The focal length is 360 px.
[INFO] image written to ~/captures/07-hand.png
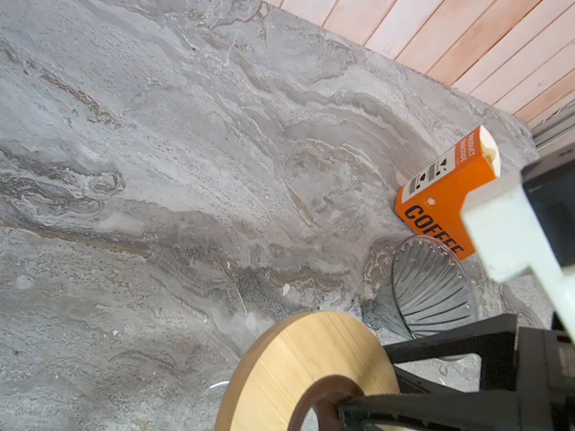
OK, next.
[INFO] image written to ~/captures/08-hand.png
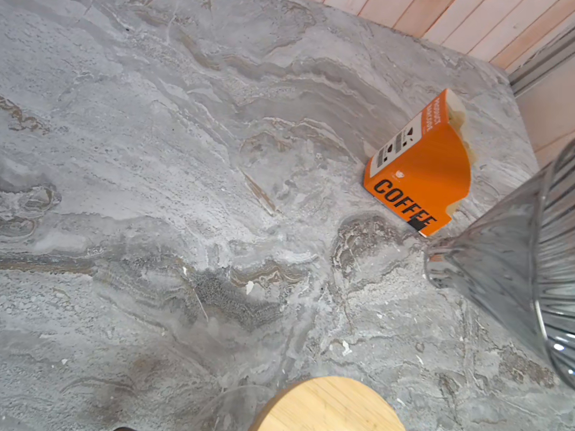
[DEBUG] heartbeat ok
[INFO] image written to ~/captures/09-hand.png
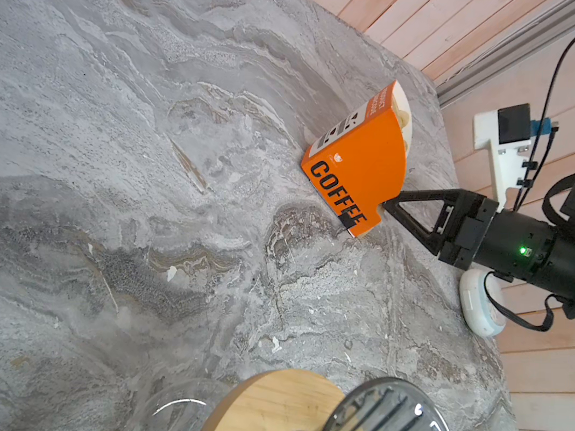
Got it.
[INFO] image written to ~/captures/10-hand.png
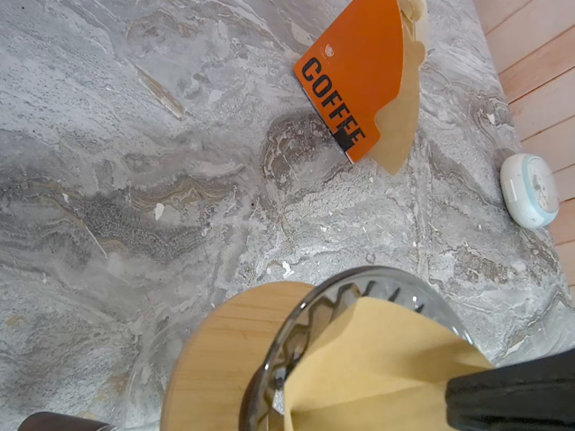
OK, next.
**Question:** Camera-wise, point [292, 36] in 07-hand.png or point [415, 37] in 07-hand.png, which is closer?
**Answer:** point [292, 36] in 07-hand.png

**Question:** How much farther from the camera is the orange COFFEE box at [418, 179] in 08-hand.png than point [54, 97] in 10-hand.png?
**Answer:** 167 millimetres

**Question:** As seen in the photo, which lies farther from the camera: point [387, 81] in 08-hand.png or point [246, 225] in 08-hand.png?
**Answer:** point [387, 81] in 08-hand.png

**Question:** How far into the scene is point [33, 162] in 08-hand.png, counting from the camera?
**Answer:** 285 millimetres

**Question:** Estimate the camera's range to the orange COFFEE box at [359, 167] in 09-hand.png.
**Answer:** 405 millimetres

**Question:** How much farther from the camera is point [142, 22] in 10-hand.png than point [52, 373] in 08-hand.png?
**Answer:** 80 millimetres

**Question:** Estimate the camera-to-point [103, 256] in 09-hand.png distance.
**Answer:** 256 millimetres

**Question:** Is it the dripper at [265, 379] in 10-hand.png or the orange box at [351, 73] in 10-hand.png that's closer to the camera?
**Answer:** the dripper

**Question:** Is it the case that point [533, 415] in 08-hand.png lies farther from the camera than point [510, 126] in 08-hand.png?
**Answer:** no

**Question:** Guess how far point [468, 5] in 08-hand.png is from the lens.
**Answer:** 629 millimetres

